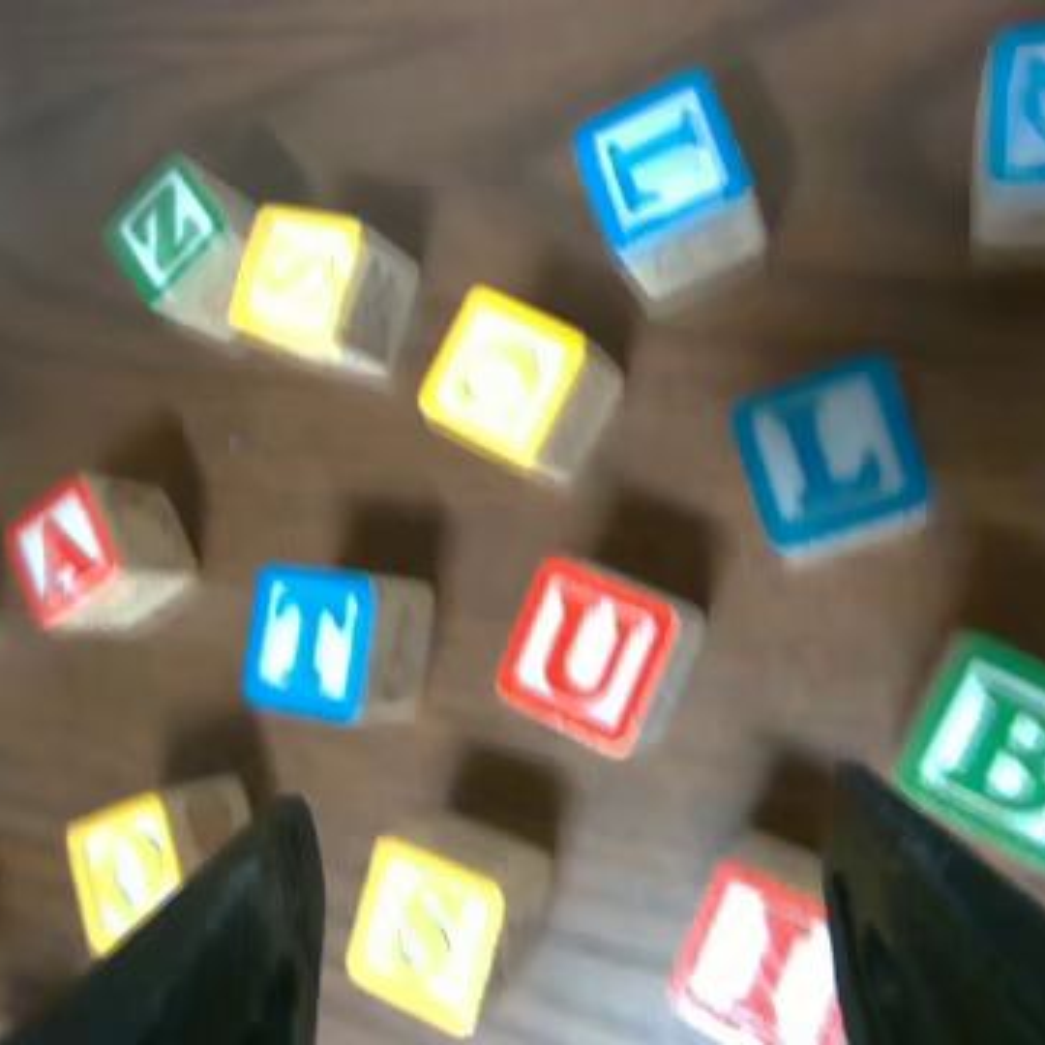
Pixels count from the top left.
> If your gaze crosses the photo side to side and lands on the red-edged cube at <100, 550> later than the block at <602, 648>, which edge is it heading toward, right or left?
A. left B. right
A
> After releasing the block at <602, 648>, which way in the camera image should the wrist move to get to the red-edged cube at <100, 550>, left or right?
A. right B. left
B
